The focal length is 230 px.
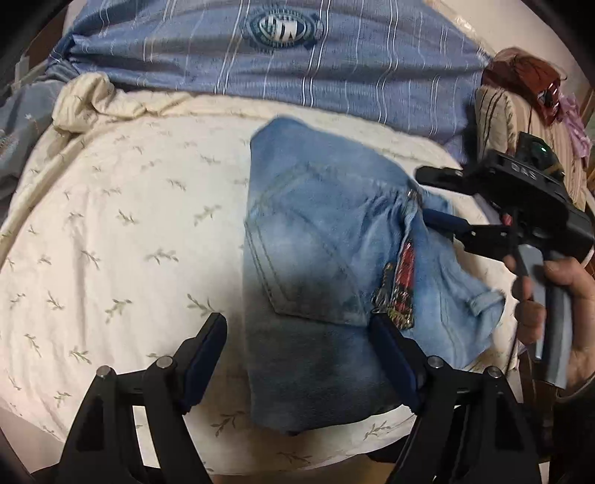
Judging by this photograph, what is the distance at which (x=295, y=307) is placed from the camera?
0.381ft

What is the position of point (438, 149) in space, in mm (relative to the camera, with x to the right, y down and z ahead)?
(317, -239, 399)

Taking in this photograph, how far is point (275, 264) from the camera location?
0.124 m

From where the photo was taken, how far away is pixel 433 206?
0.662 ft

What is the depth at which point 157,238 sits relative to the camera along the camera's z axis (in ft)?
0.506

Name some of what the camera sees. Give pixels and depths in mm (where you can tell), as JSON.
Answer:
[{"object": "striped cushion", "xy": [498, 111]}, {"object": "cream leaf-print bedsheet", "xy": [122, 231], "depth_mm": 148}, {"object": "blue plaid pillow", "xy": [297, 67], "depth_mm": 314}]

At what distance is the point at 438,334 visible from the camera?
0.386 feet

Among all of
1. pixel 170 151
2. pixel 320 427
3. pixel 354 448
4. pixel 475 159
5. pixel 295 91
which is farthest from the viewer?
pixel 475 159

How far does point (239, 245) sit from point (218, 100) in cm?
29.7

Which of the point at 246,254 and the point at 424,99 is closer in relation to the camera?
the point at 246,254

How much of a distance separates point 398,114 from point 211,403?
1.821ft

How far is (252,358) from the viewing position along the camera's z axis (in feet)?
0.351

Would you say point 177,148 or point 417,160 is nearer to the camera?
point 177,148

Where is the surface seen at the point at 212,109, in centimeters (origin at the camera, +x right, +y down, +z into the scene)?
(-13.0, -22.8, 28.4)

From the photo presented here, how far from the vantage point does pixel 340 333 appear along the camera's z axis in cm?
11.3

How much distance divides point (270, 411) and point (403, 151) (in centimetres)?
41.8

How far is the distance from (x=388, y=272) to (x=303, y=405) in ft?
0.291

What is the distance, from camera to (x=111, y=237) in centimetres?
14.2
